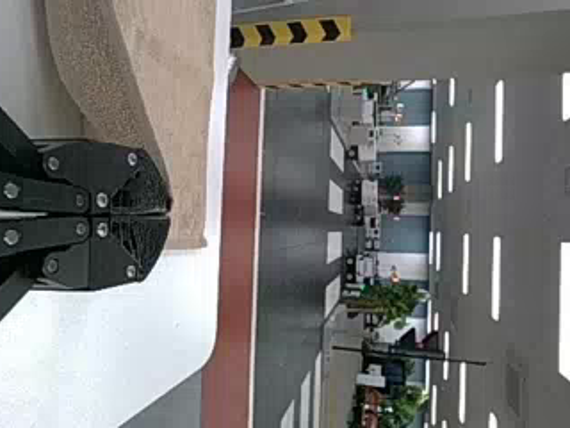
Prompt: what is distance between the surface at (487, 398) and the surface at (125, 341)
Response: Somewhere around 7.30 metres.

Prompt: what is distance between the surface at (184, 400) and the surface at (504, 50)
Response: Somewhere around 2.74 metres.

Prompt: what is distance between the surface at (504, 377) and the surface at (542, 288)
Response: Somewhere around 1.87 metres.

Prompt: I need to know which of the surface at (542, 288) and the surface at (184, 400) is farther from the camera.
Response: The surface at (542, 288), by depth.

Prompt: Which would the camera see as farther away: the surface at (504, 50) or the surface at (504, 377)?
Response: The surface at (504, 377) is deeper.

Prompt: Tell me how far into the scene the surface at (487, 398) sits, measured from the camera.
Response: About 6.12 metres.

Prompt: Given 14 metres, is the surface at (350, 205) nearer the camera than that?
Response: Yes.

